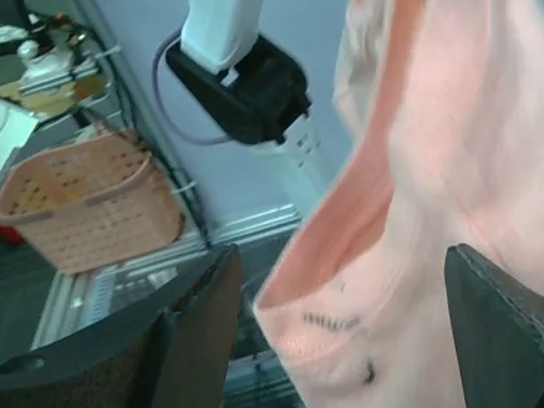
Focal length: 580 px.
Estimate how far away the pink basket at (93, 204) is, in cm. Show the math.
True size ≈ 25.8 cm
Edges: (12, 228), (165, 180)
Apparent size = √((165 - 12)² + (228 - 180)²) = 160 px
Distance = focal length · true size / apparent size = 580 · 25.8 / 160 = 93.5 cm
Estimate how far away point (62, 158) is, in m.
1.08
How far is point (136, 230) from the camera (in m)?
1.00
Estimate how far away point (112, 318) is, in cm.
9.5
